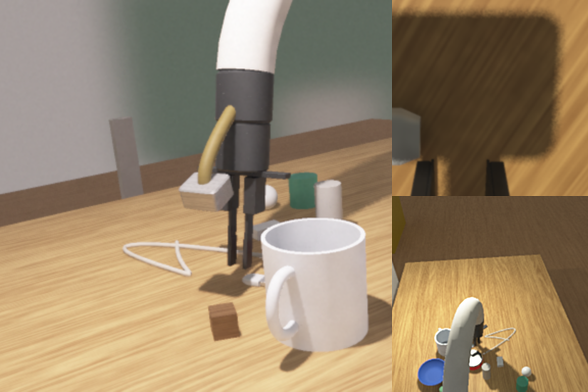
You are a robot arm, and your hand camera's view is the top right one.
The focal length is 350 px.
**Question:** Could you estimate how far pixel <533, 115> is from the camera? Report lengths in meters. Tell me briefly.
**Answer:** The z-distance from the camera to pixel <533, 115> is 0.115 m.

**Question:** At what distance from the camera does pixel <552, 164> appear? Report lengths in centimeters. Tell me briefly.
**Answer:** Pixel <552, 164> is at a depth of 12.1 cm.

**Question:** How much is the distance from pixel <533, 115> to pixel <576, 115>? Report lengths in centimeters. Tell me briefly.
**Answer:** The segment joining pixel <533, 115> and pixel <576, 115> has a length of 1.4 cm.

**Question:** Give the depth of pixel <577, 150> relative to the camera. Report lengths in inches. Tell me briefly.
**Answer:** Pixel <577, 150> is at a depth of 4.8 in.

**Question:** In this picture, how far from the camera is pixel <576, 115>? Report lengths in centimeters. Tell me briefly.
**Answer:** In camera coordinates, pixel <576, 115> has a depth of 11.7 cm.

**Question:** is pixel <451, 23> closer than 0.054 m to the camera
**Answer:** no

